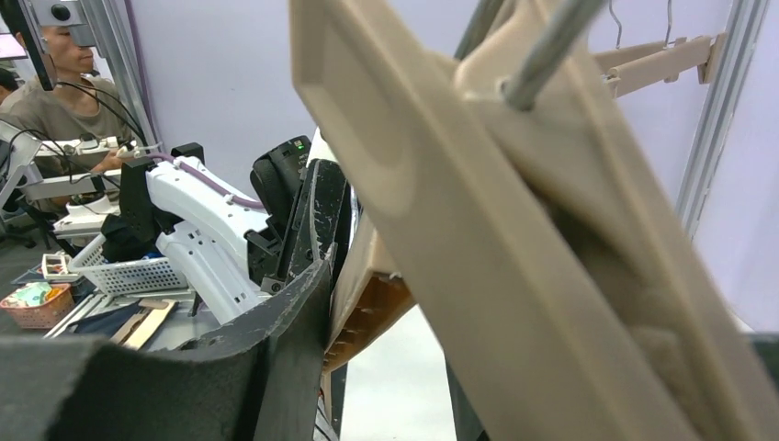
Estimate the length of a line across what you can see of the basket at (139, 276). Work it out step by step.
Actual size ≈ 22.8 cm
Edges: (77, 255), (172, 289)
Size in pixels = √((172 - 77)² + (289 - 255)²) = 101 px
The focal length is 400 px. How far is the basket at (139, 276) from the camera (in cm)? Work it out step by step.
Depth = focal length × actual size / size in pixels = 400 × 22.8 / 101 = 90.3 cm
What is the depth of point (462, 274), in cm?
5.2
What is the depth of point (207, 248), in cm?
51.8
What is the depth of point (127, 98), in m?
0.694
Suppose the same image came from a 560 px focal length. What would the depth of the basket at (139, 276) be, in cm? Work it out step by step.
Depth = focal length × actual size / size in pixels = 560 × 22.8 / 101 = 126.4 cm
